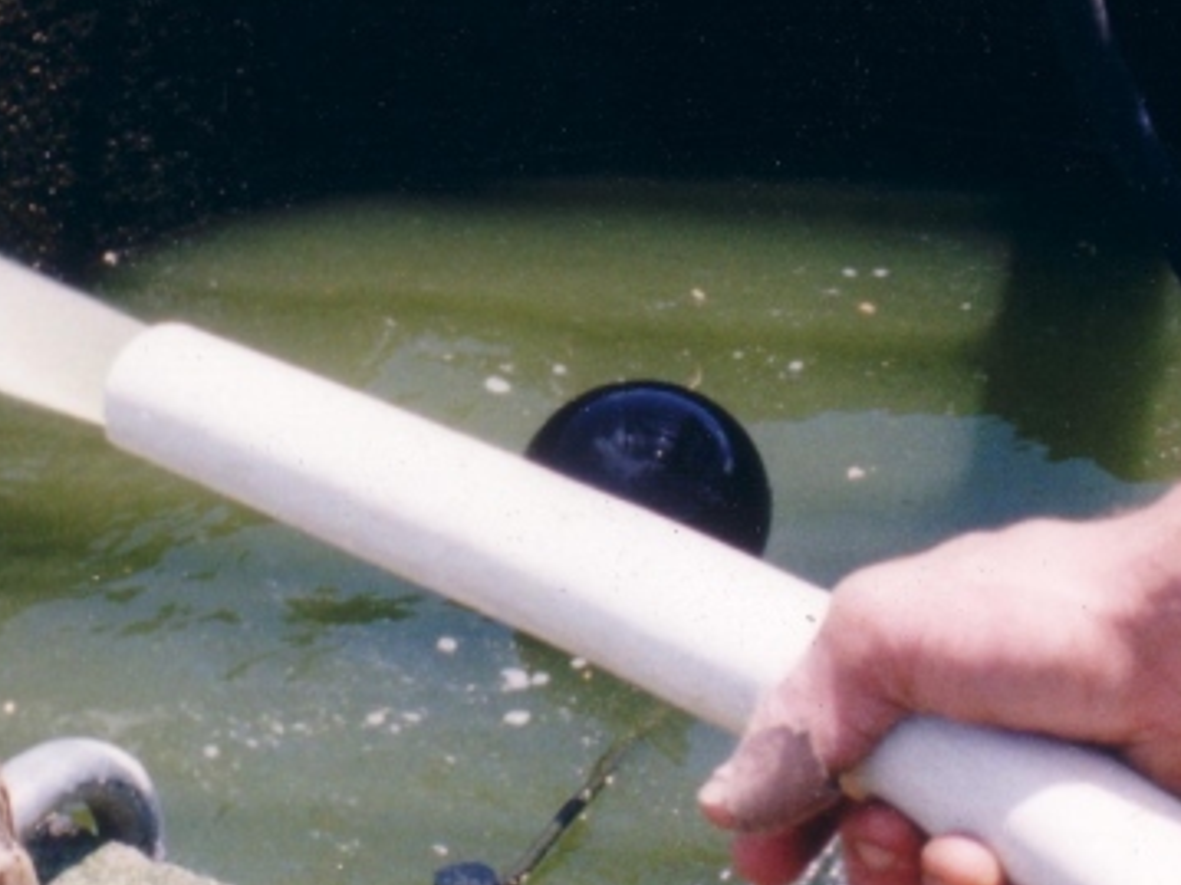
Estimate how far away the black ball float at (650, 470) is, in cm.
299.6
